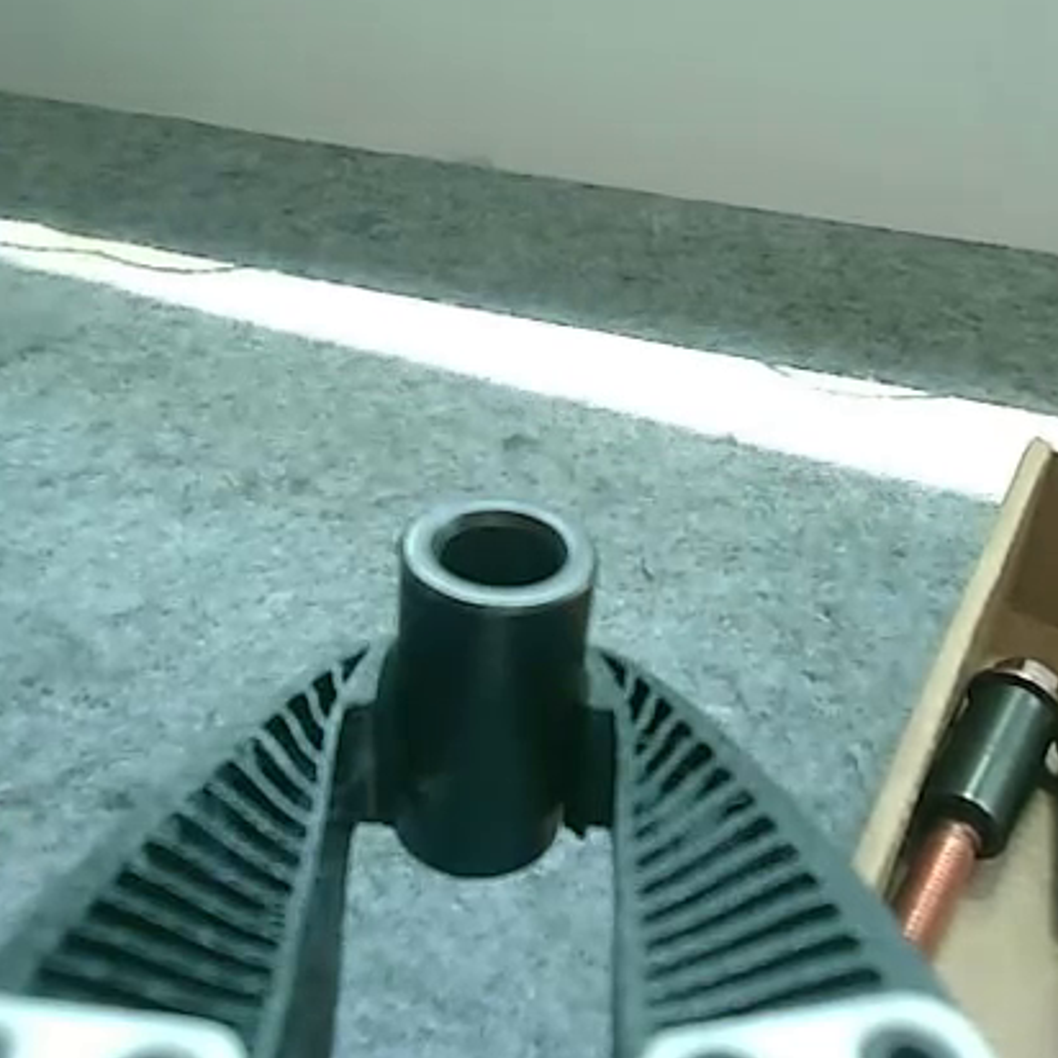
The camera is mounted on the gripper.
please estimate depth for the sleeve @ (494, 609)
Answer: approximately 11 centimeters
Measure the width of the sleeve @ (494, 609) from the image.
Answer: approximately 2 centimeters
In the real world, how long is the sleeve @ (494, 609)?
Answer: approximately 4 centimeters
